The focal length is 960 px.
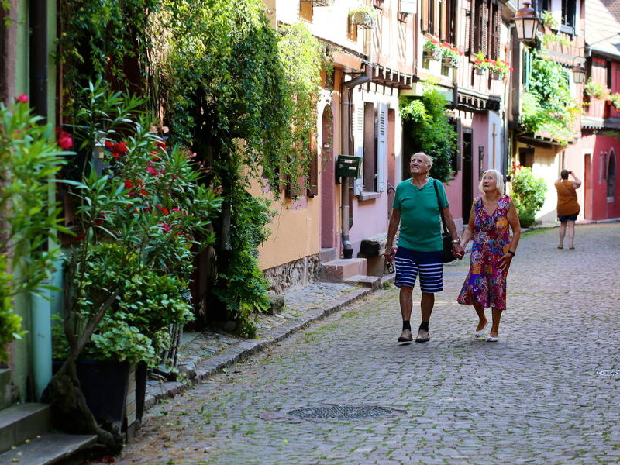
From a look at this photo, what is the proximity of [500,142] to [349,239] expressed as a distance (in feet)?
45.3

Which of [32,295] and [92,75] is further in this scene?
[92,75]

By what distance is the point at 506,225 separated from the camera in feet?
28.8

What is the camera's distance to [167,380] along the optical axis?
6980 mm

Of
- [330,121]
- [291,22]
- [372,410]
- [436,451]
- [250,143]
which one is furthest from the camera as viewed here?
[330,121]

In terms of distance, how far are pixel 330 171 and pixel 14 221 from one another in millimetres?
11273

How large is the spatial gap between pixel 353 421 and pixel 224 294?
337 cm

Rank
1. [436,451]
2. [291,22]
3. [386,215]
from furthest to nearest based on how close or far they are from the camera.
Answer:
[386,215] → [291,22] → [436,451]

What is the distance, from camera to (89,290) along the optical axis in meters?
5.80

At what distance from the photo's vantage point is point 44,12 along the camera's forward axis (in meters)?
5.62

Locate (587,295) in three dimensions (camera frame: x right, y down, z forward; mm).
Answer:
(3609, 821, 12435)

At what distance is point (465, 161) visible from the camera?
24968mm

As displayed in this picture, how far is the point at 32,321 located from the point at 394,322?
18.3 feet

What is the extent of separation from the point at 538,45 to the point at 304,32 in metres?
23.3

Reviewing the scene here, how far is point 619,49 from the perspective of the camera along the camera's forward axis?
3962 cm

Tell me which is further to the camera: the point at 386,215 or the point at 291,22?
the point at 386,215

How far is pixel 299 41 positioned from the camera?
9.57 metres

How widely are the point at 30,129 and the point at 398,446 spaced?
2.63 m

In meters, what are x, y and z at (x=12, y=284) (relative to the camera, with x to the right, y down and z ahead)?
(-1.29, 0.23, 4.19)

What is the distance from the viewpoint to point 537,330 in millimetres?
9525

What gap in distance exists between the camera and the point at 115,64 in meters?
7.52

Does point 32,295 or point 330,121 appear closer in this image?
point 32,295

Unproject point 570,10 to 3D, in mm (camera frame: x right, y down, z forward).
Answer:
(9556, -8138, 35089)
